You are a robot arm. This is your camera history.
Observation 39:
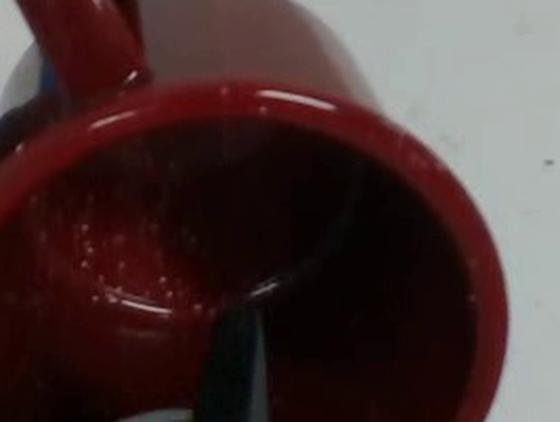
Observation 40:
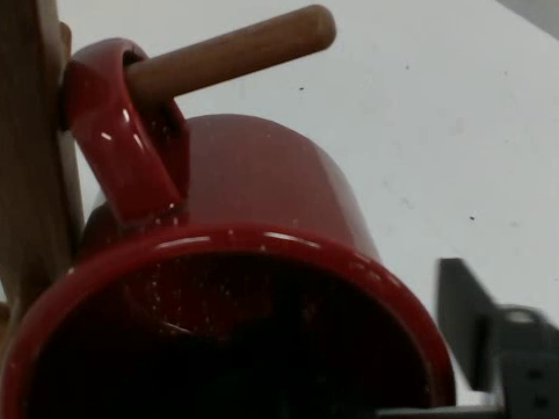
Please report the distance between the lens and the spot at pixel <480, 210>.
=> 48.9 centimetres
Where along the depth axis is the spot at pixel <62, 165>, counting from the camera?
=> 15.6 centimetres
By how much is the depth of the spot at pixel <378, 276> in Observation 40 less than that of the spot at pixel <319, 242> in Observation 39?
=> 15.5 centimetres
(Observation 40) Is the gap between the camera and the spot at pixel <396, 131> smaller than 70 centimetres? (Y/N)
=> Y
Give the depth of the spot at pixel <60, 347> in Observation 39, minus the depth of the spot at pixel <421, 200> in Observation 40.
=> -21.2 centimetres
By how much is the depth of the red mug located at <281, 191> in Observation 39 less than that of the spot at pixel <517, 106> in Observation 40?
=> 25.5 centimetres
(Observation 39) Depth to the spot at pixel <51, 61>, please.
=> 20.2 centimetres
